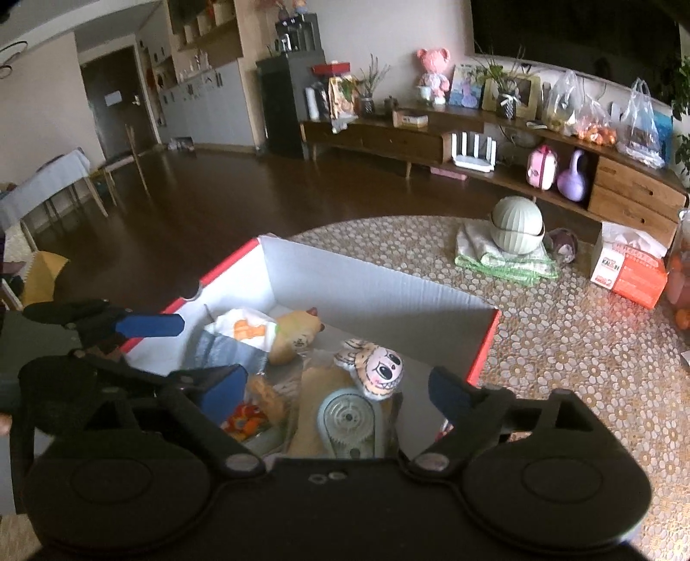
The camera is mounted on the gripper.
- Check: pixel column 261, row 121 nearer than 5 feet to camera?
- No.
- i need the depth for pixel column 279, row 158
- Around 8.7 feet.
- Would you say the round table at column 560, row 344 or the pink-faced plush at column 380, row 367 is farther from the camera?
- The round table.
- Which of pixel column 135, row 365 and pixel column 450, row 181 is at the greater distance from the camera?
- Pixel column 450, row 181.
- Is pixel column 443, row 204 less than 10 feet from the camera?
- Yes.
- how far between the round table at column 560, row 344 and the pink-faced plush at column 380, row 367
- Around 0.9 feet.
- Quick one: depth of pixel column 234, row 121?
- Around 9.2 feet.
